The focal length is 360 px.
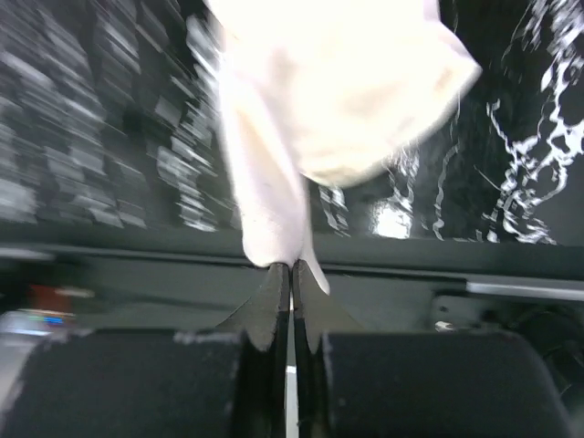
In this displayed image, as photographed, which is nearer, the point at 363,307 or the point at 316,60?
the point at 316,60

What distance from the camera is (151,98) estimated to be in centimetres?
37.9

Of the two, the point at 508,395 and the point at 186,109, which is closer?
the point at 508,395

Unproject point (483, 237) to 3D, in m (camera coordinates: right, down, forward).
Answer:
(0.176, 0.014, 0.334)

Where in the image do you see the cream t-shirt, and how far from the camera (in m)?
(319, 92), 0.284 m

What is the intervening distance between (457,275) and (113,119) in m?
0.404

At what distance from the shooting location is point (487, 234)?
1.091 ft

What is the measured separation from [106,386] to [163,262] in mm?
424

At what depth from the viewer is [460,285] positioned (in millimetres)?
351

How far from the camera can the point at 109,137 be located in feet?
1.326

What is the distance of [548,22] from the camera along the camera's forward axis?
11.03 inches

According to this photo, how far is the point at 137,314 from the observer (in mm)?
457

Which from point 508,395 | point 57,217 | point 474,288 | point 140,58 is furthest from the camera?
point 57,217

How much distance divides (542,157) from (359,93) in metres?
0.171

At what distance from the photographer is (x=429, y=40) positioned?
0.264 m

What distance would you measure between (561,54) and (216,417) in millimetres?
367

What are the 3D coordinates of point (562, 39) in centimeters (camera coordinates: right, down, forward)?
(21.2, -14.6, 28.1)

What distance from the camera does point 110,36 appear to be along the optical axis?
37.2 centimetres
